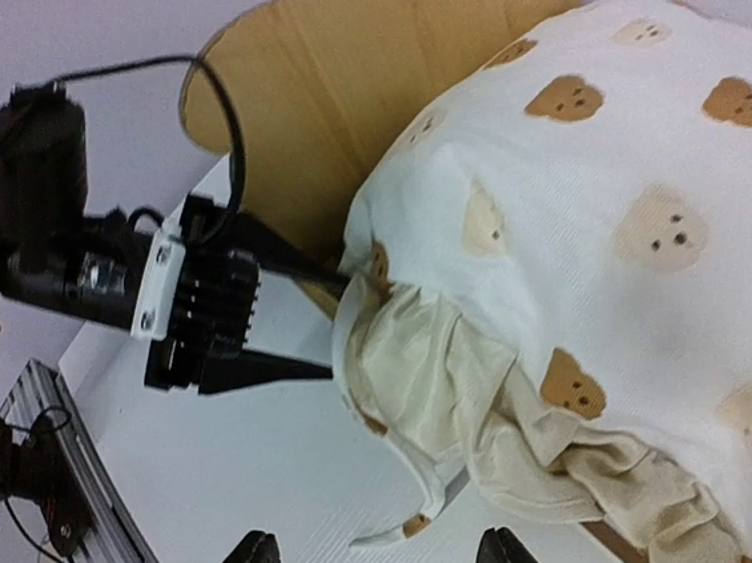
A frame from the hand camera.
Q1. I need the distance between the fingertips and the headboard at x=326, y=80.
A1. 10.0 in.

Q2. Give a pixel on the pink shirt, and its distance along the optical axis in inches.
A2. No pink shirt visible.

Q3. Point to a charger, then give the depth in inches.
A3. Not found.

